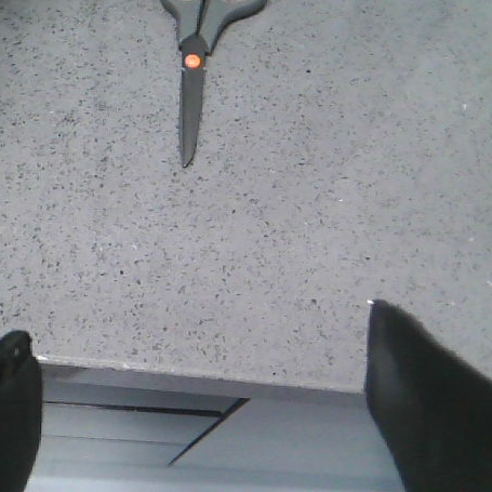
Query: Move the jaws to point at the scissors at pixel (203, 15): how far each way in cm? Answer in JSON. Count right and up as positive.
Result: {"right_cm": 0.0, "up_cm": 7.4}
